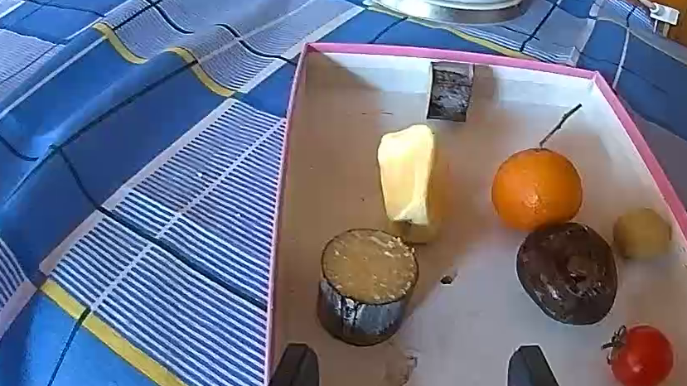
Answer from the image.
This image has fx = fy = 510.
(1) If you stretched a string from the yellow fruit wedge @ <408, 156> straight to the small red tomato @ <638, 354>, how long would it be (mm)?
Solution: Roughly 124 mm.
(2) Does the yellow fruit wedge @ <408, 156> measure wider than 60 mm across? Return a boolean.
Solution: false
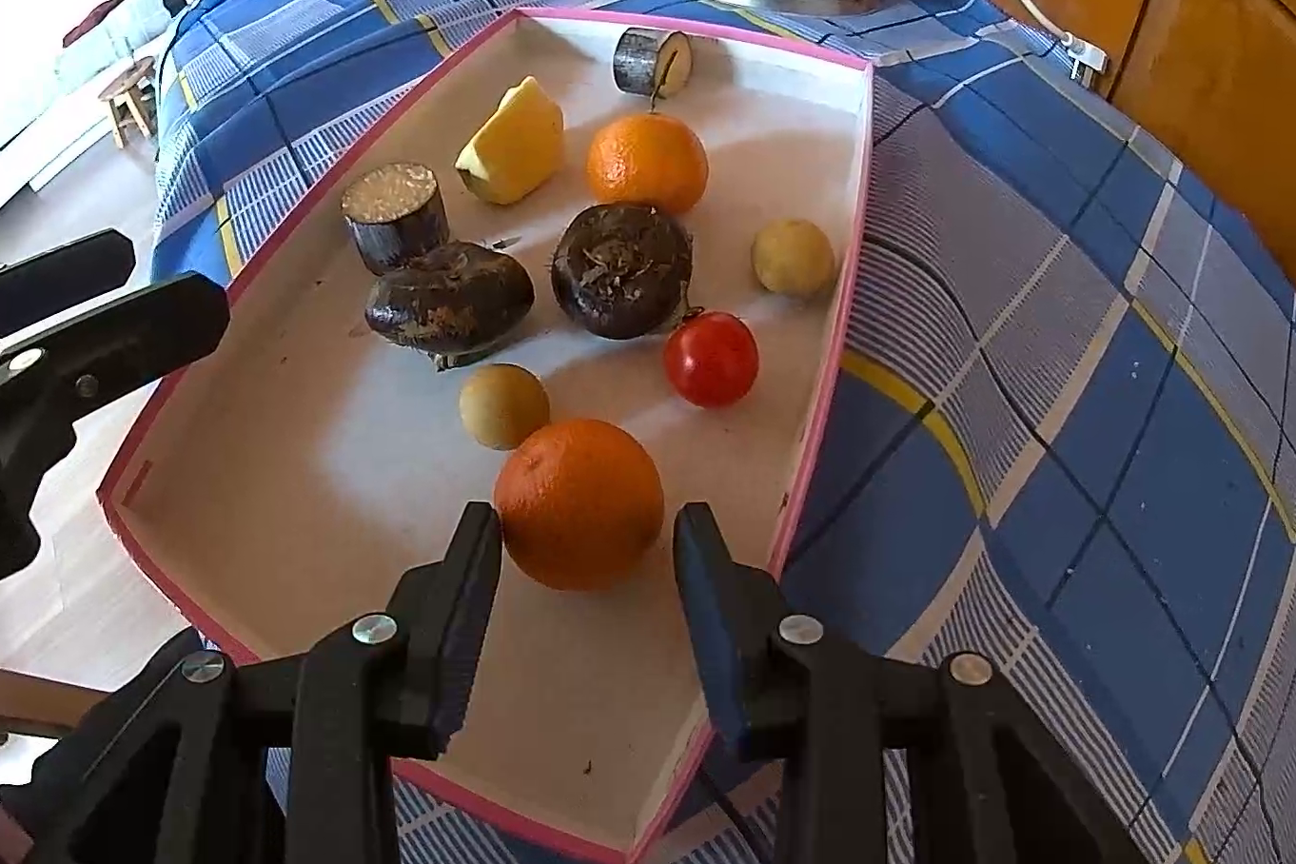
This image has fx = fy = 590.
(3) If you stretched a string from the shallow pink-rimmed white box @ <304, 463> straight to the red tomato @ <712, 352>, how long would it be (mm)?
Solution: Roughly 127 mm.
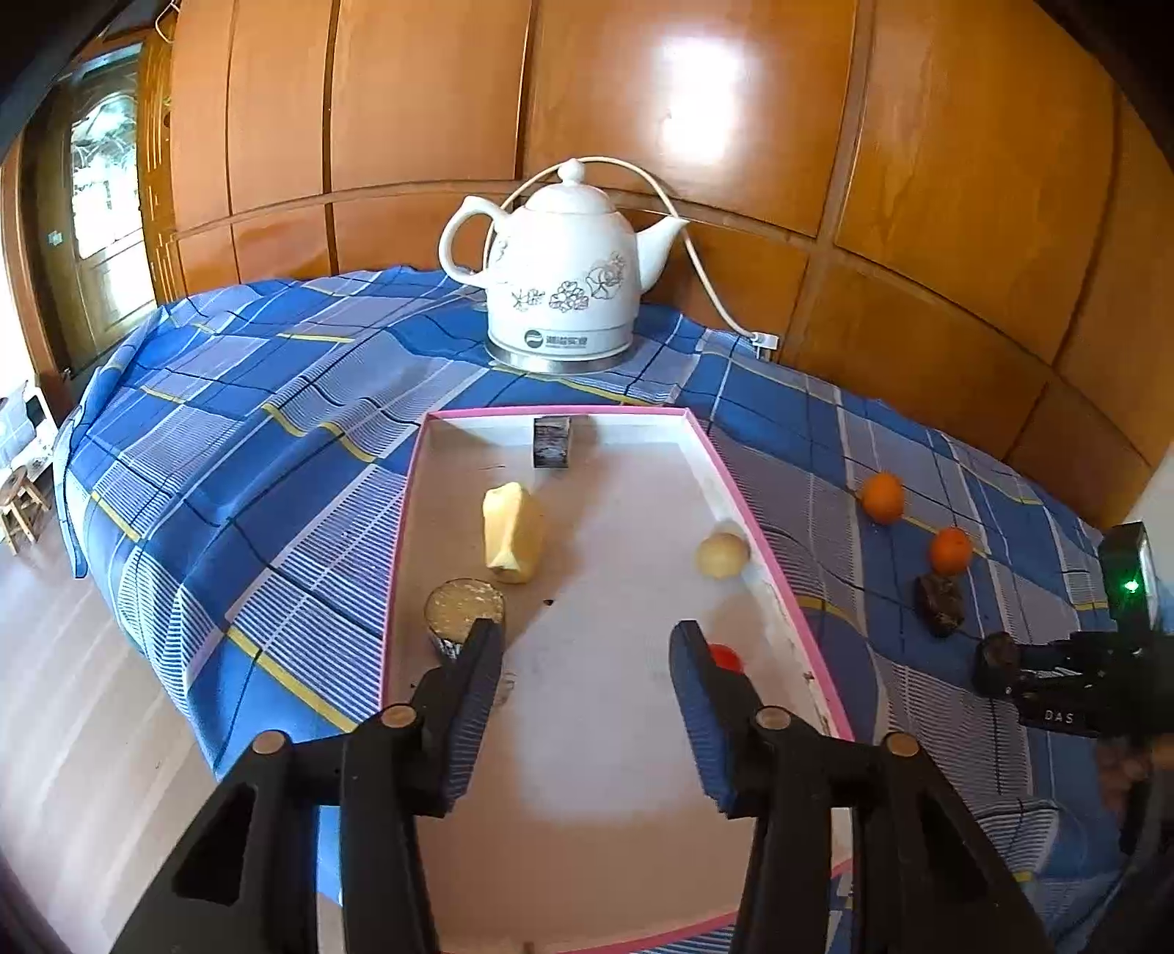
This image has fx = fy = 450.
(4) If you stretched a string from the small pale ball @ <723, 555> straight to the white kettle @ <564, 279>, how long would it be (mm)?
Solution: Roughly 258 mm.
